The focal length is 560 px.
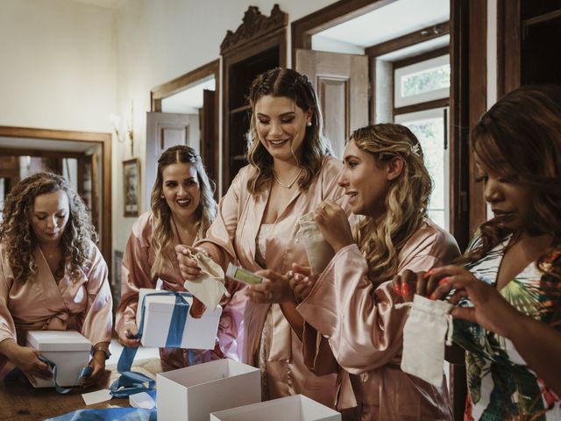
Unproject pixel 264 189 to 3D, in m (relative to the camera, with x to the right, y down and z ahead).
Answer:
(-0.06, -0.07, 1.91)

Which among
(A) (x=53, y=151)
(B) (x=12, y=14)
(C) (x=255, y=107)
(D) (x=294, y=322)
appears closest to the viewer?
(D) (x=294, y=322)

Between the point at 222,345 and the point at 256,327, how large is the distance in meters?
0.40

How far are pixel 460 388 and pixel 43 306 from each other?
6.20ft

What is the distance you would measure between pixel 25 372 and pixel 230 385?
0.86 m

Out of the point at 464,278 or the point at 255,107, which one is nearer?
the point at 464,278

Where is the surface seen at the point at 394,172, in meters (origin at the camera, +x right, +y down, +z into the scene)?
(0.29, -0.10, 1.42)

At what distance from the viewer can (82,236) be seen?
2.26m

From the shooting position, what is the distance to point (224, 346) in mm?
2186

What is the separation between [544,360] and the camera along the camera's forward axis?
0.90 meters

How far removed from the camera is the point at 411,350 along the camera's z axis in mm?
990

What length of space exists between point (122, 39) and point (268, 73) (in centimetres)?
541

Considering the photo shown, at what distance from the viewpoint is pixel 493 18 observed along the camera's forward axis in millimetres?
2496

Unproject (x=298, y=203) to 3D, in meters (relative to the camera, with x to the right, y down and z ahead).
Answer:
(0.06, -0.02, 1.83)

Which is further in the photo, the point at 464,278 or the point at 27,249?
the point at 27,249

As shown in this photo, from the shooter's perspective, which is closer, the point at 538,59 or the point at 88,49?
the point at 538,59

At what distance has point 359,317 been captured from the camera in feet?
4.07

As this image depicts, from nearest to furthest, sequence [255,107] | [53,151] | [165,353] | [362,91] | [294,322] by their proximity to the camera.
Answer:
1. [294,322]
2. [255,107]
3. [165,353]
4. [362,91]
5. [53,151]

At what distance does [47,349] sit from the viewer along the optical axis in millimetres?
1783

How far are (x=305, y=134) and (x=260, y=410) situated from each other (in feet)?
3.31

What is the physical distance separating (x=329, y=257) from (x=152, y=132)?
15.2 feet

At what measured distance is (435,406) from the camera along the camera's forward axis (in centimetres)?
134

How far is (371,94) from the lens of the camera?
4.50 m
